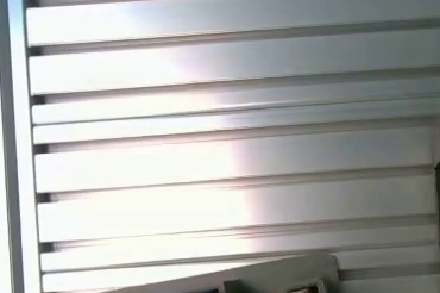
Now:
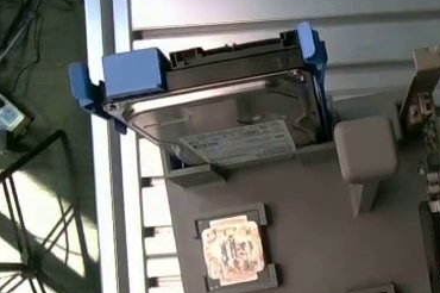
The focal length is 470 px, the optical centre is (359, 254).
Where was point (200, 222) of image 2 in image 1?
out of view
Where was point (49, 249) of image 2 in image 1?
out of view
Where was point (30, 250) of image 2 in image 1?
out of view
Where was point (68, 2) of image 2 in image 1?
hidden
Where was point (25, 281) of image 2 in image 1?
out of view
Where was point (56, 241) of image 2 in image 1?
out of view
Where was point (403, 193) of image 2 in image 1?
out of view
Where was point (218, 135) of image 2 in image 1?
out of view
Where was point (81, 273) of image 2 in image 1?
out of view
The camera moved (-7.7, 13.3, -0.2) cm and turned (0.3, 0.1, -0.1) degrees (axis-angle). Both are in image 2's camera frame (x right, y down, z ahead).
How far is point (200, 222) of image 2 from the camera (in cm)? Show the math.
In image 1: out of view, so can't triangulate
Depth by eye: about 35.5 cm
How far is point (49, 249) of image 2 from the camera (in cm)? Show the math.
In image 1: out of view, so can't triangulate
Depth by eye: about 120.2 cm
